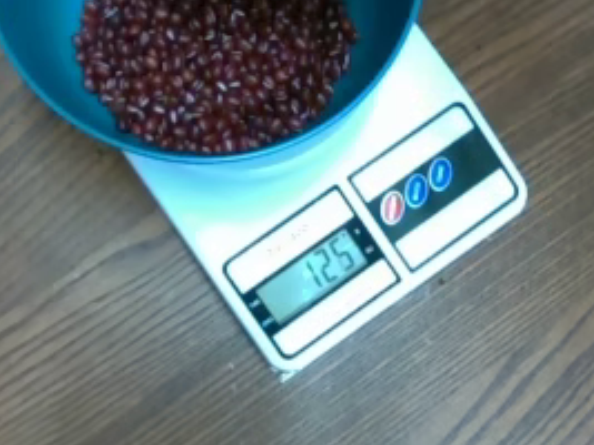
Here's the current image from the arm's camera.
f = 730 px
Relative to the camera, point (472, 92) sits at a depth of 38.5 cm.
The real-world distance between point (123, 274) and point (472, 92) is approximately 20.2 cm.
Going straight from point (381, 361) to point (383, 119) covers 11.9 cm.
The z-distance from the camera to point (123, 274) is 35.6 cm.
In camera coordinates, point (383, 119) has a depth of 35.5 cm.
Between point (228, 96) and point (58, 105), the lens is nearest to point (58, 105).
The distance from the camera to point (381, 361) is 35.8 cm.
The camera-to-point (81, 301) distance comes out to 35.2 cm.
